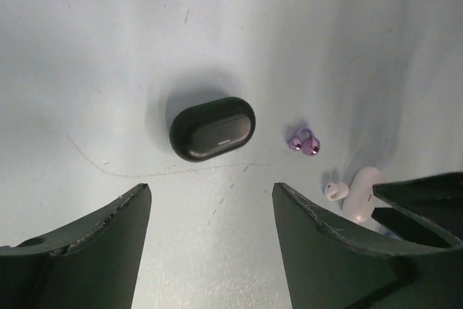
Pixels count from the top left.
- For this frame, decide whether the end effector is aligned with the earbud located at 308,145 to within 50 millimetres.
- no
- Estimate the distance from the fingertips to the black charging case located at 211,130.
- I'd put it at 53 millimetres.
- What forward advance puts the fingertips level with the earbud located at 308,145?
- Estimated 90 millimetres.
